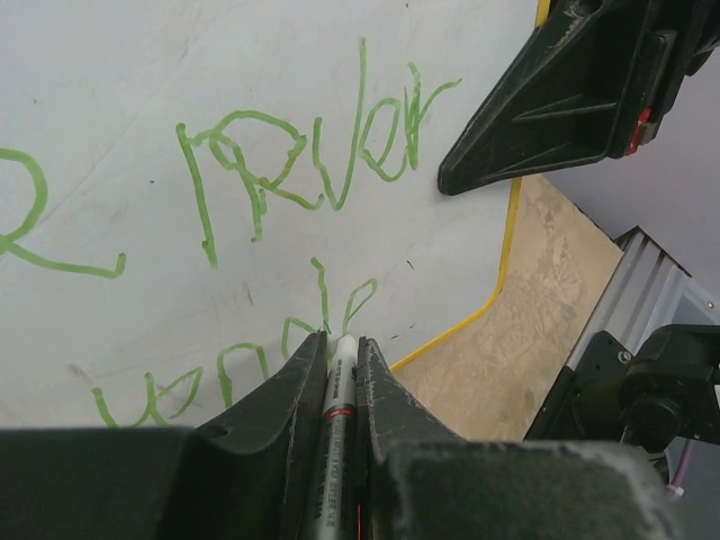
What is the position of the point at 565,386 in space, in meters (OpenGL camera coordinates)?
(0.206, -0.118, -0.453)

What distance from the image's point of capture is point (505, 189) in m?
0.21

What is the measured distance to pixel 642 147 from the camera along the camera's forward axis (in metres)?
0.53

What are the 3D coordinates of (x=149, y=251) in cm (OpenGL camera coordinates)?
(-6.1, 0.6, -12.2)

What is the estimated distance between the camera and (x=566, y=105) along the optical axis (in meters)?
0.18

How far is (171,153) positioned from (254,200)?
0.092 feet

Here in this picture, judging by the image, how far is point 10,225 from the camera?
0.10 meters

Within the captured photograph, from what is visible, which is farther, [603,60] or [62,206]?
[603,60]

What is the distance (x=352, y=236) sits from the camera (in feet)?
0.54

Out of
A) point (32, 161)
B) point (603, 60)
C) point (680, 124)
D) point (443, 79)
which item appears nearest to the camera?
point (32, 161)

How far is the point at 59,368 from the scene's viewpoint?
0.12 metres

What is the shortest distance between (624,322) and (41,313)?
0.57 metres

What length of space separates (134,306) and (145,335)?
11mm

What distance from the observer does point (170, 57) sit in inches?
4.07

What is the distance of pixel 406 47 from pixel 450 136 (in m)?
0.04

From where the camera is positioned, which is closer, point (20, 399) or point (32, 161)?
point (32, 161)

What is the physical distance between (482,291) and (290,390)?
168 millimetres

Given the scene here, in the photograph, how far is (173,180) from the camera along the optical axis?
117 mm

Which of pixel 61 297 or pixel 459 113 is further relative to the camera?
pixel 459 113

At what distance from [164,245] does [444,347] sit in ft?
1.10

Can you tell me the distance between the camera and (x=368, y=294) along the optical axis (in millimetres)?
185

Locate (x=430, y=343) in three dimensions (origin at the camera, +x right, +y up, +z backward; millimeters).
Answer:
(34, -38, -235)

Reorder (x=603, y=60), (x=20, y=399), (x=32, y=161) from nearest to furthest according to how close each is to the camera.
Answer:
(x=32, y=161) < (x=20, y=399) < (x=603, y=60)
